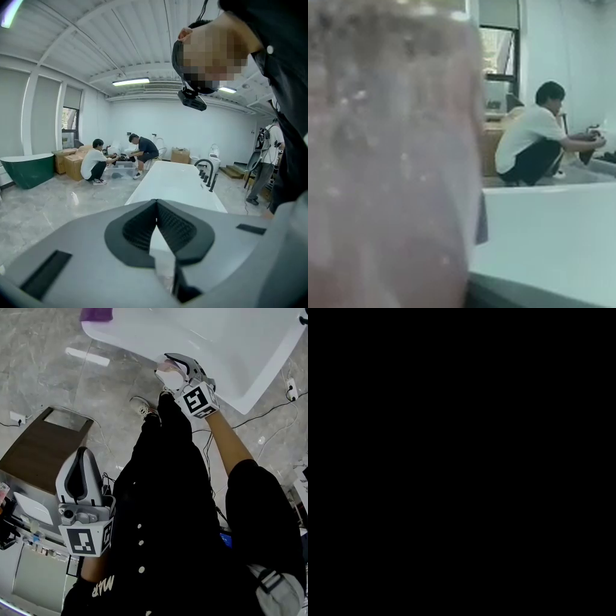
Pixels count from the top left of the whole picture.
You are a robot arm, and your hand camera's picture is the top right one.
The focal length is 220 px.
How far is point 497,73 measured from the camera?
3.714 metres

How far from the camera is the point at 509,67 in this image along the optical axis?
12.221 ft

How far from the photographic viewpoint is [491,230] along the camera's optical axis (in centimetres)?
44.6

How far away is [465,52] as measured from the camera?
0.372 feet

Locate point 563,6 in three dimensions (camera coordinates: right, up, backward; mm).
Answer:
(1766, 2312, -3354)

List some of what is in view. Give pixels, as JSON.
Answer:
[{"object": "pink translucent bottle", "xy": [351, 161]}]

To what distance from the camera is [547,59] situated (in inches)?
135.98

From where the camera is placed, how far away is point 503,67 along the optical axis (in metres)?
3.718

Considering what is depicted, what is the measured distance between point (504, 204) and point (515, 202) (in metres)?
0.023

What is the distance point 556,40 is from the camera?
342.8 cm

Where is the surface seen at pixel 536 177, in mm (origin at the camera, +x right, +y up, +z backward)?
(584, -176, -1790)

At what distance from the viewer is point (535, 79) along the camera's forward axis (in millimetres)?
3473

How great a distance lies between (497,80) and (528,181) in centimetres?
235.9
